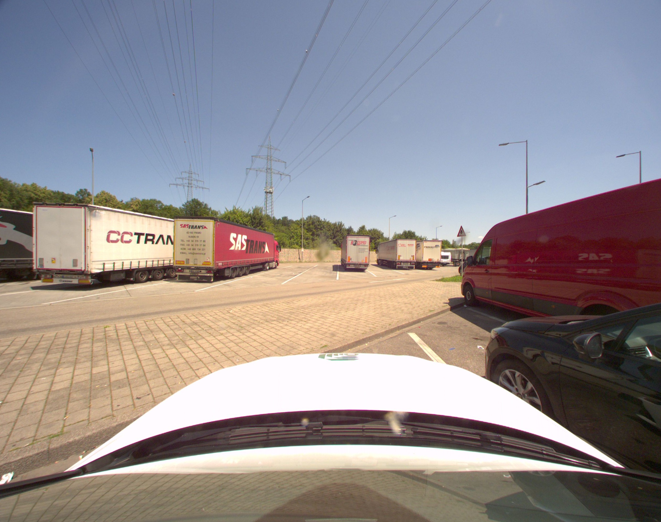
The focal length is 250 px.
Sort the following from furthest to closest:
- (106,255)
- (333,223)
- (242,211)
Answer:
1. (333,223)
2. (242,211)
3. (106,255)

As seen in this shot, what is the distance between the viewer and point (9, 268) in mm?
13533

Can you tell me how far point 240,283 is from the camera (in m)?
15.5

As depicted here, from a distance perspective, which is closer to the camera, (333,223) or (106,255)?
(106,255)

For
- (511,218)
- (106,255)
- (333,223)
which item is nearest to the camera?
(511,218)

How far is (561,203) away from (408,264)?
28.1 metres

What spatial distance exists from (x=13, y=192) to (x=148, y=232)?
102691mm

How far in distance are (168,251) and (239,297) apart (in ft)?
33.5

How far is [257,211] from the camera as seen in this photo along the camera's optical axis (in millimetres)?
45114

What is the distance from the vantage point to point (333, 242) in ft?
196

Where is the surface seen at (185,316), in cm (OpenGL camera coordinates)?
(-360, -136, -595)

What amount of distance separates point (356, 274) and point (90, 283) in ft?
60.1

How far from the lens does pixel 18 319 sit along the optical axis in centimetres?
644

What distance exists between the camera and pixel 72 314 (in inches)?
273

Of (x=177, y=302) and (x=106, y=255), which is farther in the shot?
(x=106, y=255)

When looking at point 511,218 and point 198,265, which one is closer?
point 511,218

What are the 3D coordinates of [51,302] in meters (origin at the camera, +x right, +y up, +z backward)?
(-10.50, -1.58, -9.16)

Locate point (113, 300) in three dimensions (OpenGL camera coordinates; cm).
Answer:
(-865, -157, -964)

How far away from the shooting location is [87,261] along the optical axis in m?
11.5

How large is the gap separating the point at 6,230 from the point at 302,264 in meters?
30.9

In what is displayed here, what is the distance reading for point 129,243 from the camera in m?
13.6

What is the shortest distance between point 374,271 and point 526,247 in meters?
22.4

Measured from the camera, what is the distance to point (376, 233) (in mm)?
71880
